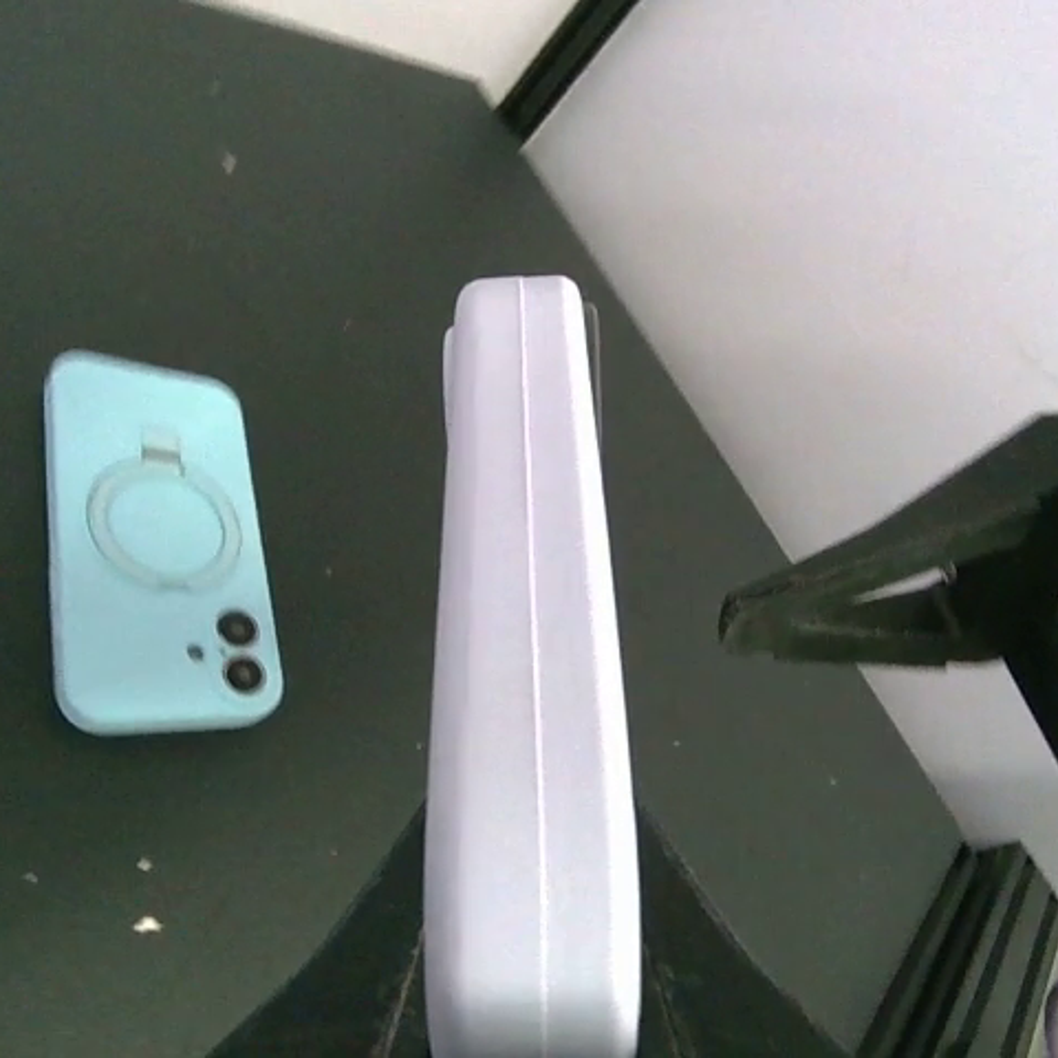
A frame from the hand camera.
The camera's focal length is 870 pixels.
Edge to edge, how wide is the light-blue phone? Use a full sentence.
To fit around the light-blue phone, the fingers should spread 7.8 cm.
